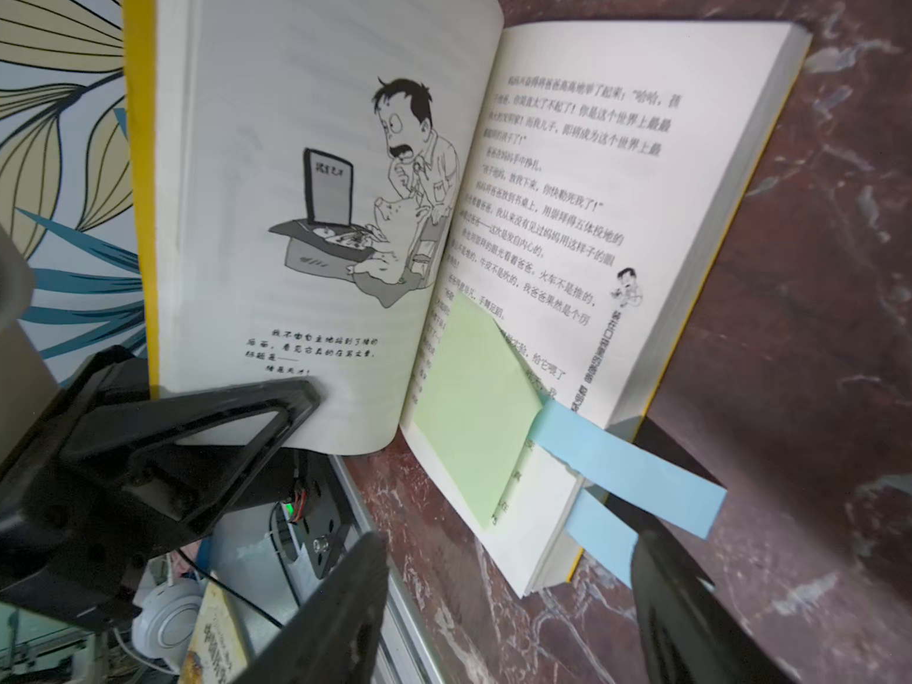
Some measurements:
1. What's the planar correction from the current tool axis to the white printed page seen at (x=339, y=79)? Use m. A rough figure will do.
The gripper should go 0.06 m to the left and 0.10 m up.
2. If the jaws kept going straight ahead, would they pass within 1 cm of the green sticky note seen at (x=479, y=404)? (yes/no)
No.
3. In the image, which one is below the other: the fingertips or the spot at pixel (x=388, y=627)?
The spot at pixel (x=388, y=627) appears below the fingertips in the image.
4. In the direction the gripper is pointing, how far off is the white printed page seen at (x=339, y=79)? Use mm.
96 mm from the fingertips.
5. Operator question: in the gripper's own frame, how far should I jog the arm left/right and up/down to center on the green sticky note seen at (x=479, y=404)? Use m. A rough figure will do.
The sideways and vertical offset from the gripper's axis to the green sticky note seen at (x=479, y=404) is 0.01 m to the left and 0.03 m down.
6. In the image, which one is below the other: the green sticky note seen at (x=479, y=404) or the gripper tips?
The gripper tips appear below the green sticky note seen at (x=479, y=404) in the image.
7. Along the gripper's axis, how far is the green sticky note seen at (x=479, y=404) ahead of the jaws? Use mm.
Still 90 mm.
